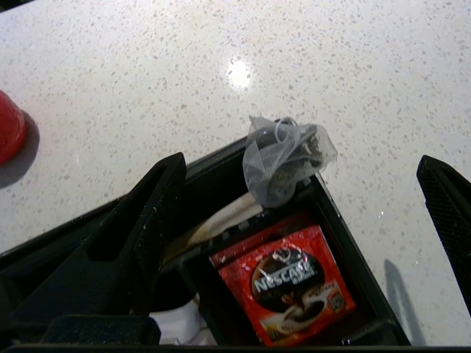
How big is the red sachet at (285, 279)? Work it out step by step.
Actual span ≈ 5.8 cm
Edge pixels: (266, 243), (315, 334)
Apparent span = √((315 − 266)² + (334 − 243)²) = 103 px
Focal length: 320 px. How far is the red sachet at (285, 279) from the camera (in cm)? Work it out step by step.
Distance = focal length × actual span / apparent span = 320 × 5.8 / 103 = 18.0 cm
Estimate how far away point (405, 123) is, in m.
0.258
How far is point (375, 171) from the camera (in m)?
0.251
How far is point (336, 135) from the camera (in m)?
0.260
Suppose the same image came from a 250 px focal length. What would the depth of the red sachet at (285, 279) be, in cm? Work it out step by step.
Distance = focal length × actual span / apparent span = 250 × 5.8 / 103 = 14.1 cm
